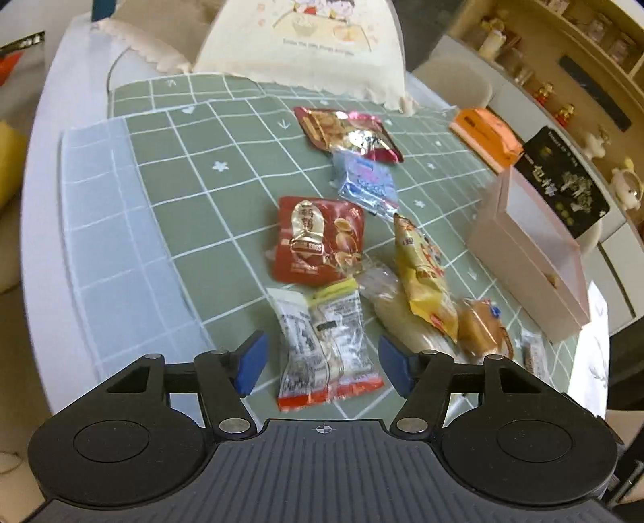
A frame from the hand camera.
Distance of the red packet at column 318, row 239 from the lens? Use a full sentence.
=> From the lens, the red packet at column 318, row 239 is about 22.1 centimeters away.
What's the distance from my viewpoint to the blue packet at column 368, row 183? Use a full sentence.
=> Relative to the camera, the blue packet at column 368, row 183 sits at a depth of 28.6 centimeters.
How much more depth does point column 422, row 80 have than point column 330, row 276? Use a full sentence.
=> Seen from the camera, point column 422, row 80 lies further off than point column 330, row 276 by about 97.6 centimeters.
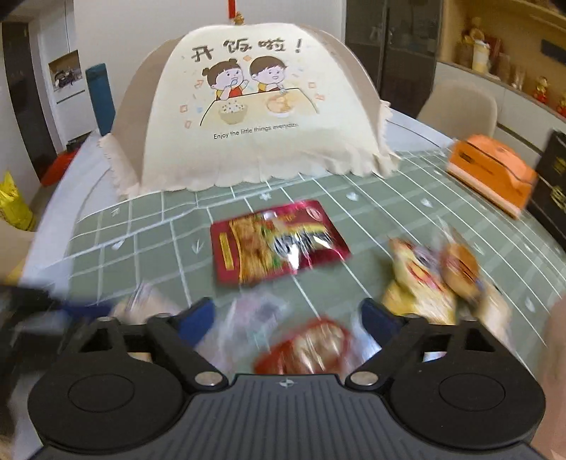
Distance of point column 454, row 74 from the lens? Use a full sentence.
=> From the lens, point column 454, row 74 is about 92.6 centimeters away.
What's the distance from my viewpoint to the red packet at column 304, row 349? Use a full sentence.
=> Relative to the camera, the red packet at column 304, row 349 sits at a depth of 17.6 centimeters.
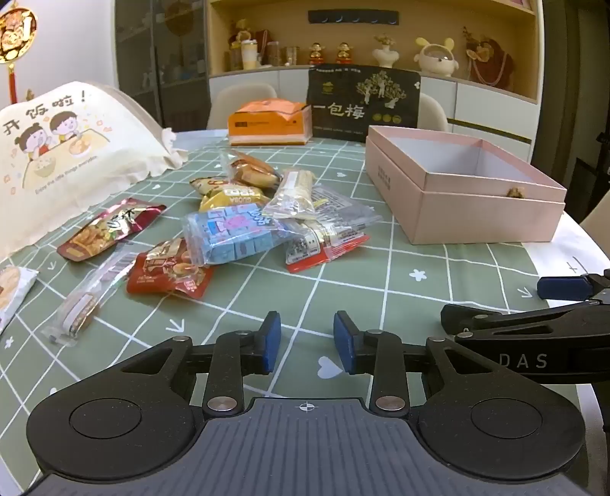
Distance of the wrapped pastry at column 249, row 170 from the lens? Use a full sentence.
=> From the lens, the wrapped pastry at column 249, row 170 is about 30.3 centimeters away.
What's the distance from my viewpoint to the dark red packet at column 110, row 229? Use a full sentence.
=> Relative to the camera, the dark red packet at column 110, row 229 sits at a depth of 25.1 centimeters.
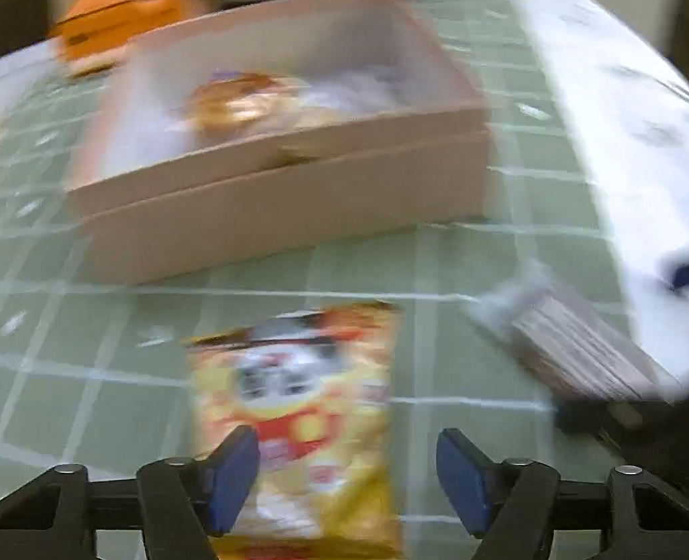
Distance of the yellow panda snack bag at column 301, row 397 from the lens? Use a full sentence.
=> From the lens, the yellow panda snack bag at column 301, row 397 is about 16.8 centimeters away.
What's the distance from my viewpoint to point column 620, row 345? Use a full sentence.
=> Relative to the camera, point column 620, row 345 sits at a depth of 19.6 centimeters.
